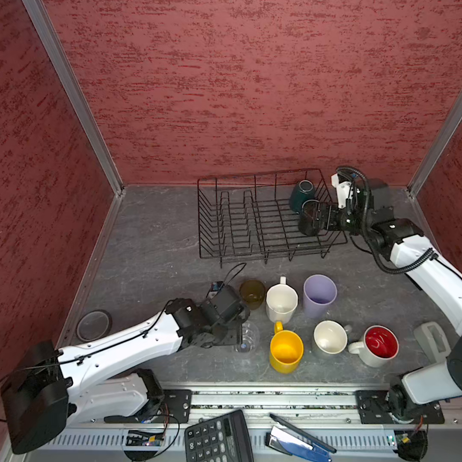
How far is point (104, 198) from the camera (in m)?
1.185
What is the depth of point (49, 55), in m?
0.852
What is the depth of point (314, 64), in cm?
89.0
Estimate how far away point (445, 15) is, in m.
0.806
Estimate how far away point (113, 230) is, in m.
1.116
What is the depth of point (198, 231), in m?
0.961
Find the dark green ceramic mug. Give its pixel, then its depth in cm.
(305, 191), 105.0 cm
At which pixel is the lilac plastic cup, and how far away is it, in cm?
(321, 290), 85.4 cm
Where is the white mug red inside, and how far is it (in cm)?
(379, 345), 83.6 cm
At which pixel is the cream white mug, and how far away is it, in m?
(329, 336), 0.827 m
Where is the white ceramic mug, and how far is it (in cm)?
(281, 299), 87.7 cm
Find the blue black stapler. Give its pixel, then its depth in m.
(282, 437), 0.701 m
